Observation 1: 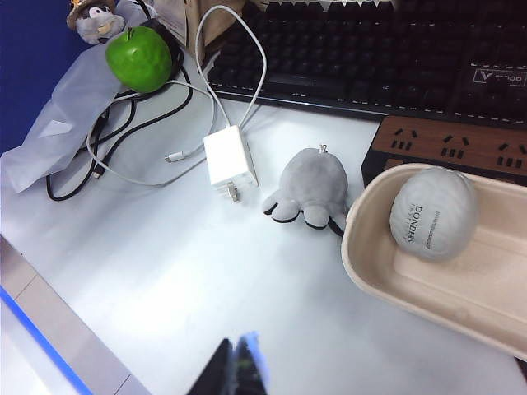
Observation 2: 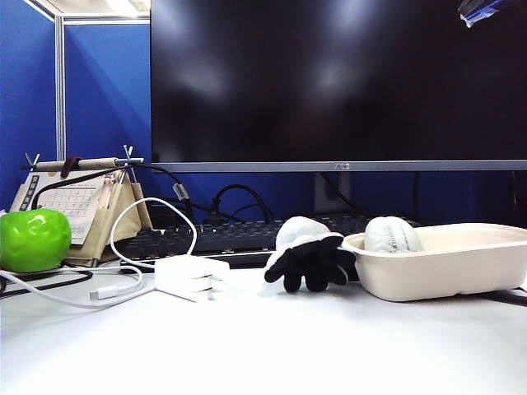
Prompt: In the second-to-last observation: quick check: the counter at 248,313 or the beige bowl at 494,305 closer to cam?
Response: The beige bowl.

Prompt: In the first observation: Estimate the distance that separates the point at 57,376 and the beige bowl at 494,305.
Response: 0.392 m.

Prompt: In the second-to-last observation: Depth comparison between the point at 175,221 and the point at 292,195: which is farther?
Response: The point at 175,221.

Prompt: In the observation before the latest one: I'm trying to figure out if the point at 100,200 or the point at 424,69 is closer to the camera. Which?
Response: The point at 424,69.

